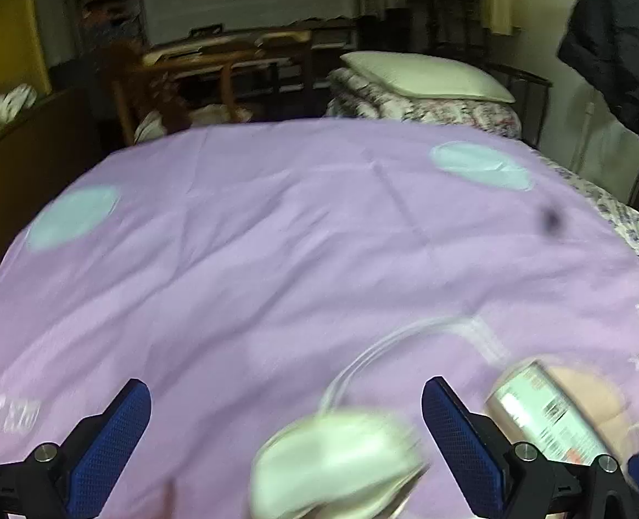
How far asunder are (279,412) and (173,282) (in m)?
0.148

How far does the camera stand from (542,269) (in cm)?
27.5

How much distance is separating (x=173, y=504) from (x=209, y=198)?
1.051ft

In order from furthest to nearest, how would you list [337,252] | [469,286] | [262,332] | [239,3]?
[239,3] → [337,252] → [469,286] → [262,332]

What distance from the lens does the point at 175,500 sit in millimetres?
134

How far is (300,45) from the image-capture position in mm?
1476

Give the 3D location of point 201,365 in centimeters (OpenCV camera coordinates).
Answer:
(-7.6, 6.8, 20.1)

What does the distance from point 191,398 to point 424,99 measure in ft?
3.930

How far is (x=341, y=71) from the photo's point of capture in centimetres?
121.0

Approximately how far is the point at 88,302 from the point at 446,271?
31.0 cm

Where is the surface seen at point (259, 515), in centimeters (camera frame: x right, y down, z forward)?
(-1.6, 7.6, 7.8)

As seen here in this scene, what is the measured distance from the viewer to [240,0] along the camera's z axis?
2224mm

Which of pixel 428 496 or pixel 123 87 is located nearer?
pixel 428 496

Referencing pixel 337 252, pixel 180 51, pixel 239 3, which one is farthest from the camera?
pixel 239 3

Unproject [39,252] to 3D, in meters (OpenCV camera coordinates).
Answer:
(-0.340, -0.017, 0.311)

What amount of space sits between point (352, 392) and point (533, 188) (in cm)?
40.3

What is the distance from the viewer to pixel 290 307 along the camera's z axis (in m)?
0.242

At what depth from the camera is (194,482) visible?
0.470 ft

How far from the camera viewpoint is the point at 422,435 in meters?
0.168

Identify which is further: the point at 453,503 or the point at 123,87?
the point at 123,87

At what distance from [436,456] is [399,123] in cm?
56.3

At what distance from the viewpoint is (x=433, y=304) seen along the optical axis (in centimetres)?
24.1

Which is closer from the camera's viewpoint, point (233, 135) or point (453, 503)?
point (453, 503)
